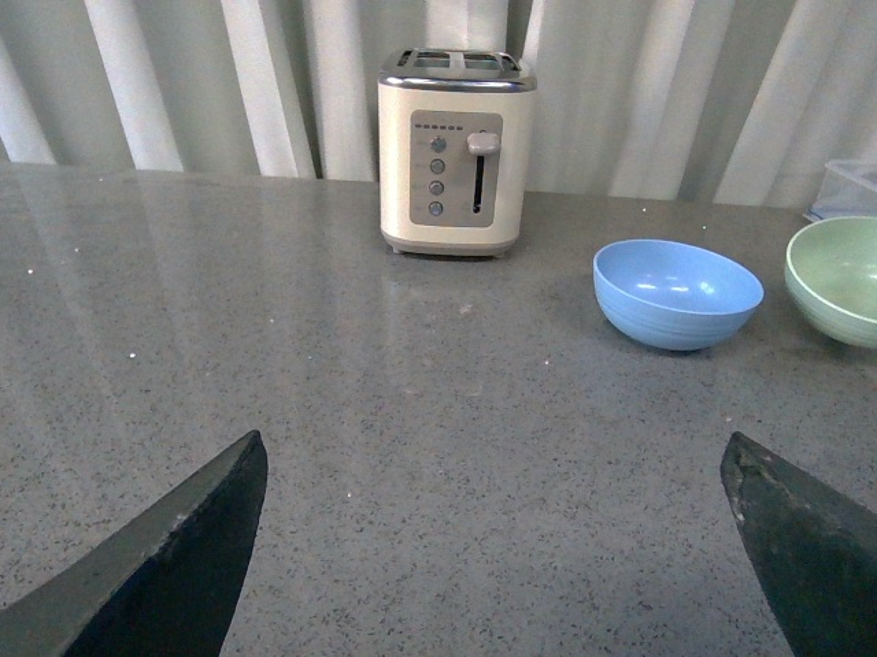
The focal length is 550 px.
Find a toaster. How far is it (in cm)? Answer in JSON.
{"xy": [455, 152], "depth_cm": 50.6}
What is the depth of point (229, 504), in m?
0.08
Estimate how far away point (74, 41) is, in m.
0.73
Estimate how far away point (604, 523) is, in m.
0.30
